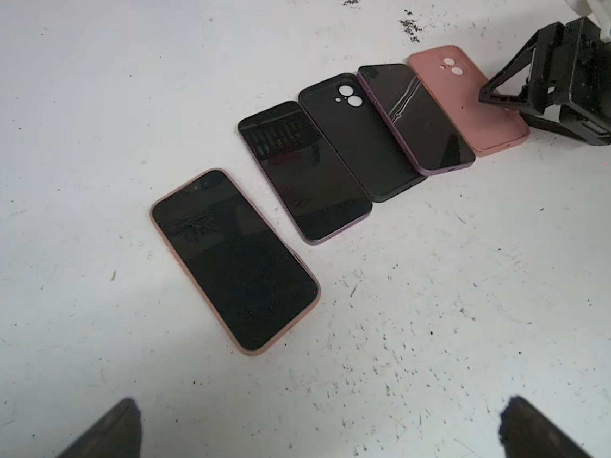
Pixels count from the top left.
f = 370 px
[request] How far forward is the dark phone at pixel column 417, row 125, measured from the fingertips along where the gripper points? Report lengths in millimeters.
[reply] Around 318 millimetres
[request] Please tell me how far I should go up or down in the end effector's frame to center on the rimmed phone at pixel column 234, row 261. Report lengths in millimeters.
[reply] Down by 78 millimetres
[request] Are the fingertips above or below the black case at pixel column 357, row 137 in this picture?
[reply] Below
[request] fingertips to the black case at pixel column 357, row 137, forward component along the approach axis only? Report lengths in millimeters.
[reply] Around 302 millimetres
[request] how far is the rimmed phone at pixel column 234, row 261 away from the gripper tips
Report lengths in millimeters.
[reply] Around 207 millimetres
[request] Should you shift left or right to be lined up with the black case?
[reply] Right
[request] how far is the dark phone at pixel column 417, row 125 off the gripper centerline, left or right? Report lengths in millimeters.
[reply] Right by 109 millimetres
